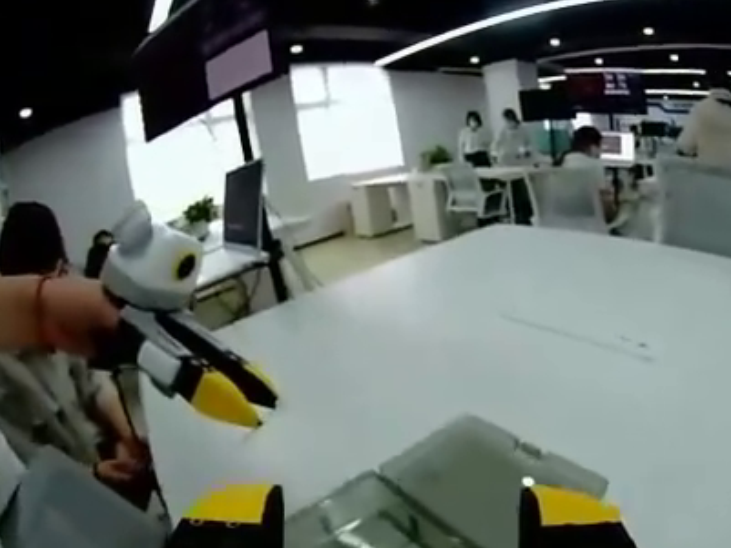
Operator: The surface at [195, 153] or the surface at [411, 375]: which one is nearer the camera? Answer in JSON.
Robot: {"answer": "surface at [411, 375]"}
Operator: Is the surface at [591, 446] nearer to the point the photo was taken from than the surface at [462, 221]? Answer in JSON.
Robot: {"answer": true}
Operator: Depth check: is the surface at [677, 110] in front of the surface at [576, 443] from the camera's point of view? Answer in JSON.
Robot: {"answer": false}
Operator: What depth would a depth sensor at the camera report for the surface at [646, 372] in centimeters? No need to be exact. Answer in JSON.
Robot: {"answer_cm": 38}
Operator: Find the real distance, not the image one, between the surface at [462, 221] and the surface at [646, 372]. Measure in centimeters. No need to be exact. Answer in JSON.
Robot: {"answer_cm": 380}
